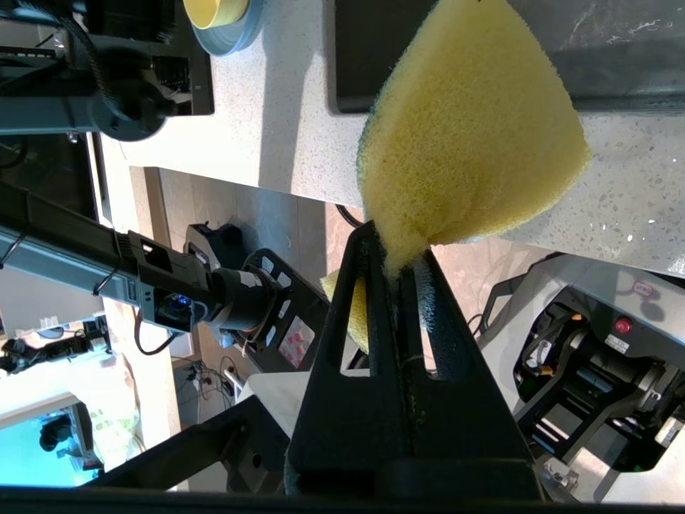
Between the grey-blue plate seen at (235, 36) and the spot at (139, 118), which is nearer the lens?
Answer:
spot at (139, 118)
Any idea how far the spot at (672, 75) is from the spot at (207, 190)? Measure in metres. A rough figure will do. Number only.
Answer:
2.73
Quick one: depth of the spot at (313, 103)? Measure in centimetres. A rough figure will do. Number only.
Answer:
53
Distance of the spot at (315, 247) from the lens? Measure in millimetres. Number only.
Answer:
2035
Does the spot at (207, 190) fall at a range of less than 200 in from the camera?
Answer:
Yep.
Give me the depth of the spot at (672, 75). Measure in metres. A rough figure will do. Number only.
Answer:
0.28
